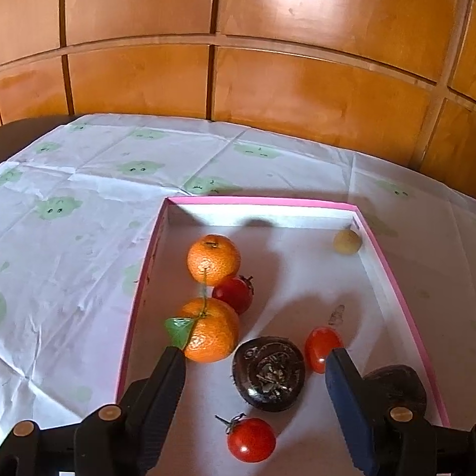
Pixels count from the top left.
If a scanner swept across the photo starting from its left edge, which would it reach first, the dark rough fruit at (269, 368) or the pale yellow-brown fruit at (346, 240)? The dark rough fruit.
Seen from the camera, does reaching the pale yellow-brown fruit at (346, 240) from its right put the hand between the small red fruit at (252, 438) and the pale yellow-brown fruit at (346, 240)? No.
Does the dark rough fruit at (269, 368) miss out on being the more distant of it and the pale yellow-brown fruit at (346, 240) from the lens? Yes.
